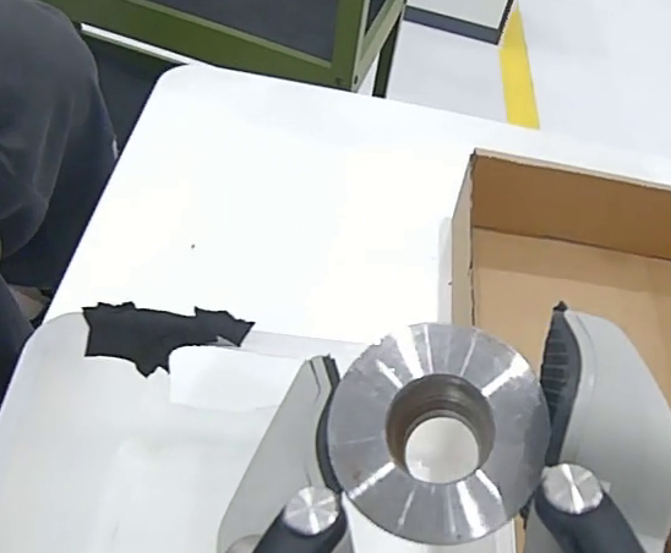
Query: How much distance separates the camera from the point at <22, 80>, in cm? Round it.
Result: Looks like 68 centimetres.
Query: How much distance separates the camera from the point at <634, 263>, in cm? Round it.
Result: Looks like 44 centimetres.
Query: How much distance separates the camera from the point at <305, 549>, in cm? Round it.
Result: Looks like 8 centimetres.
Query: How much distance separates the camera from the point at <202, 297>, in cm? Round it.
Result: Looks like 40 centimetres.
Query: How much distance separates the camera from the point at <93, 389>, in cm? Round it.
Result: Looks like 30 centimetres.
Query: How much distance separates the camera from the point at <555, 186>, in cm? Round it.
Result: Looks like 41 centimetres.
